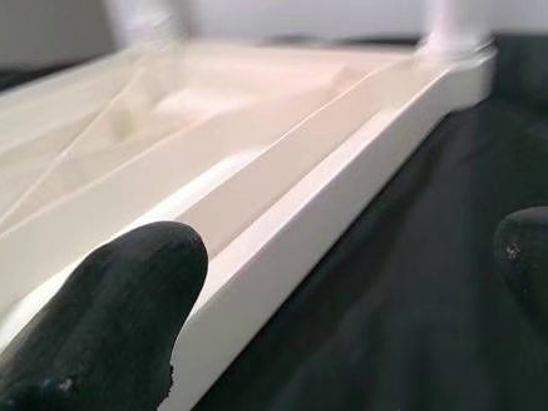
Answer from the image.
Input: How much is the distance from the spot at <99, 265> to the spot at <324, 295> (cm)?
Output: about 14.6 centimeters
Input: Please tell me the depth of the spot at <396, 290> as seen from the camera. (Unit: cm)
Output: about 20.9 centimeters
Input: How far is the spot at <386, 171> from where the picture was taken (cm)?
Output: about 27.5 centimeters
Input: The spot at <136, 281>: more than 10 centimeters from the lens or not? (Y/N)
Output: N
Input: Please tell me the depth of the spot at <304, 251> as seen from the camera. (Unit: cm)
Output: about 21.9 centimeters
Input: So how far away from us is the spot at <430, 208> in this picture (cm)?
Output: about 25.5 centimeters
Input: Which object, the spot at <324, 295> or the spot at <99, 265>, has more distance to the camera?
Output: the spot at <324, 295>
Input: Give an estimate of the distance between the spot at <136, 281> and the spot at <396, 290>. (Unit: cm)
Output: about 15.3 centimeters
